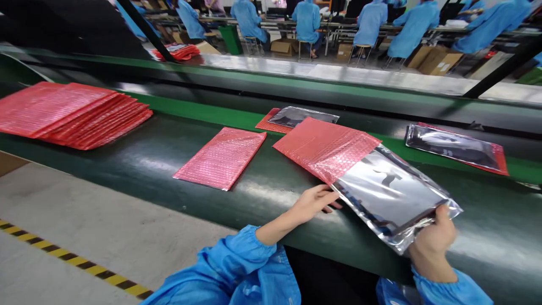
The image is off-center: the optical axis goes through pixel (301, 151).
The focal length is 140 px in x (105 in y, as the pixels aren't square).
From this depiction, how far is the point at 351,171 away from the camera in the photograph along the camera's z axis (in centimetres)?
32.3

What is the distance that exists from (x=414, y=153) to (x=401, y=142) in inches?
3.02

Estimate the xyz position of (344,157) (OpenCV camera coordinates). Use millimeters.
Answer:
(104, 19, 337)

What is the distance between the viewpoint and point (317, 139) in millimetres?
407

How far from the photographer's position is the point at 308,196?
1.019 ft

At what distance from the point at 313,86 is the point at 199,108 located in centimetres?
64.3

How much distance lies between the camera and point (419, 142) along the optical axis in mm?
531

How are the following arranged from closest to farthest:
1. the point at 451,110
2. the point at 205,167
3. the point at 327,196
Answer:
the point at 327,196
the point at 205,167
the point at 451,110

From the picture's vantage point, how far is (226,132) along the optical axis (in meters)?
0.533

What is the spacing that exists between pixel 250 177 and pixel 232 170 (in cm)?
6.1

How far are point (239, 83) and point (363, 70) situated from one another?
2.894 metres

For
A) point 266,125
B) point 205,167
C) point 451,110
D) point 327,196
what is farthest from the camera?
point 451,110

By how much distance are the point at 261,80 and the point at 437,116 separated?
1.035m

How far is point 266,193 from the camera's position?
0.395m

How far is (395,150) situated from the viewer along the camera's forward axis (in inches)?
19.83

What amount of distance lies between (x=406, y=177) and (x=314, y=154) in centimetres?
21.2

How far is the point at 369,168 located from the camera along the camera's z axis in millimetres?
322

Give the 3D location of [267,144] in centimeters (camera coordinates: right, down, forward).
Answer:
(-12.1, -3.5, 51.3)

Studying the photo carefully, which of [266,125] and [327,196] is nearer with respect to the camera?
[327,196]

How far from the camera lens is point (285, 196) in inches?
15.52

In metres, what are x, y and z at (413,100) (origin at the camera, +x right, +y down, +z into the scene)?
(0.624, -0.374, 0.772)

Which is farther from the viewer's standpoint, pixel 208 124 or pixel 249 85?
pixel 249 85
